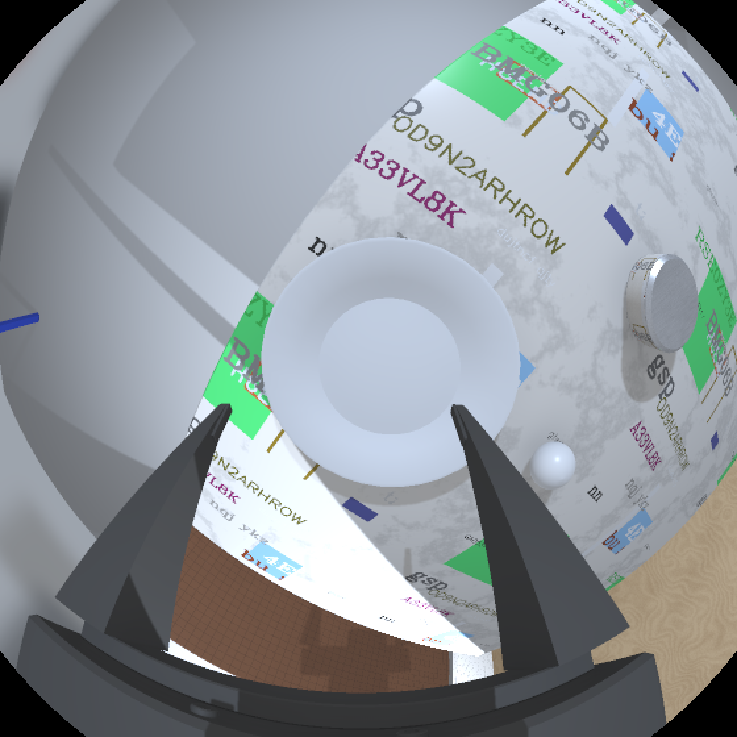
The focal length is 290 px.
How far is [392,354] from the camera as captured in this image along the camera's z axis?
0.217 metres

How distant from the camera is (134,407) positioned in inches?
45.02

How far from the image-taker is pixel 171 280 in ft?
3.006

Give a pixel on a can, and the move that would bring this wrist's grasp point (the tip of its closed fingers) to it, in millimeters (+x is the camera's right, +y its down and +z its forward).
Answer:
(661, 302), offset (244, -69, 27)

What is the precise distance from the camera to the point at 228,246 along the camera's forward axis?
85.1 cm

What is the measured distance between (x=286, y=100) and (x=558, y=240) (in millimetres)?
1060

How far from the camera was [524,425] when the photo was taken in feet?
0.728

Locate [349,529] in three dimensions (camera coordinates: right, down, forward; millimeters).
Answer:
(-21, 177, 283)

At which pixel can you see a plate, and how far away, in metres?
(388,359), 0.218 metres

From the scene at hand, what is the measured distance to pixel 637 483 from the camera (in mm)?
221

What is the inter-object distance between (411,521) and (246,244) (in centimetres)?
92.6

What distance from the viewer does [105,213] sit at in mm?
867

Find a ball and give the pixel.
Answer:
(552,465)

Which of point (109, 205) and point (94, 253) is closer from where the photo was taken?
point (109, 205)

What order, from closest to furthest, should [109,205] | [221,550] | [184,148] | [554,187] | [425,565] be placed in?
[554,187] → [425,565] → [221,550] → [184,148] → [109,205]

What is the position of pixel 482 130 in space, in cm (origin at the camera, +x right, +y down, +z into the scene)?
(8.9, -18.5, 15.9)

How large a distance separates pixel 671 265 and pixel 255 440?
411 millimetres

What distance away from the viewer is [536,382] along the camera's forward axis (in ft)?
0.689

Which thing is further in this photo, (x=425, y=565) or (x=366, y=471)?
(x=425, y=565)

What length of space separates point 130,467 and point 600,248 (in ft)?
7.118
